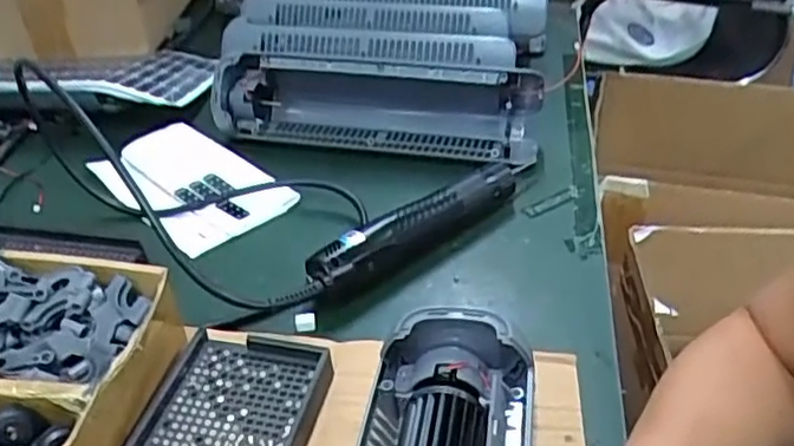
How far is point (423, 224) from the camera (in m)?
0.57
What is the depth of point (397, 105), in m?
0.72
